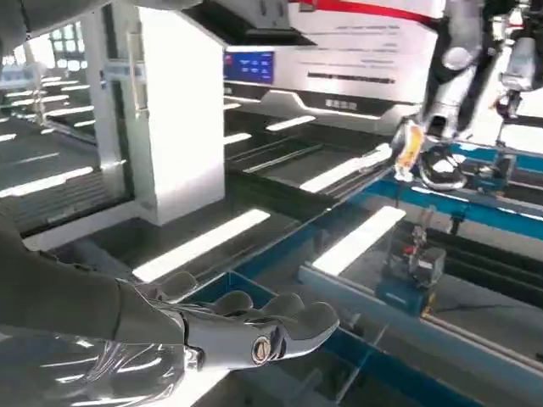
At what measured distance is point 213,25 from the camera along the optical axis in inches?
42.95

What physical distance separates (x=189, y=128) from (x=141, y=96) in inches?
23.43

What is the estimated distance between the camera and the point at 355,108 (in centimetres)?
752.6

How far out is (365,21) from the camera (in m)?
6.918

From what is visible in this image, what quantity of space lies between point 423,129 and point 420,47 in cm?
567.6

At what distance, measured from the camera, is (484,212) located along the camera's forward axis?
13.173ft

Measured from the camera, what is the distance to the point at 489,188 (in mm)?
4019

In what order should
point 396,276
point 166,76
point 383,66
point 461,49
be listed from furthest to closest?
point 383,66, point 166,76, point 396,276, point 461,49

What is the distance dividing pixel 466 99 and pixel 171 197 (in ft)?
8.934

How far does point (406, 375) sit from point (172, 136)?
2.664 meters

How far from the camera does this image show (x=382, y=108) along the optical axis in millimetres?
7188

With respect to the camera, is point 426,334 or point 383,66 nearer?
point 426,334

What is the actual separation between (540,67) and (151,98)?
132.94 inches

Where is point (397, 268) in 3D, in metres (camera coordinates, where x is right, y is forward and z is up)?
(0.727, 2.215, -0.380)

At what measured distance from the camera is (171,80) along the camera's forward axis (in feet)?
10.571

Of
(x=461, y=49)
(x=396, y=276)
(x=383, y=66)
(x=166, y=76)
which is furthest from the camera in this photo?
(x=383, y=66)

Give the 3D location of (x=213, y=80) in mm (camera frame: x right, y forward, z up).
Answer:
(-591, 3660, 1231)

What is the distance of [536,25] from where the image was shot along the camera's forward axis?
344.3cm

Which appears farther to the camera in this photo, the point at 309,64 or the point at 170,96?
the point at 309,64

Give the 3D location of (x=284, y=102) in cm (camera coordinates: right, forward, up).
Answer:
(27.7, 852.2, 232.6)

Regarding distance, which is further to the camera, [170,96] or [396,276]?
[170,96]

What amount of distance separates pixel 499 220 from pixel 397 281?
2405mm

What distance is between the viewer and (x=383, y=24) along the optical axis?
6.749 m
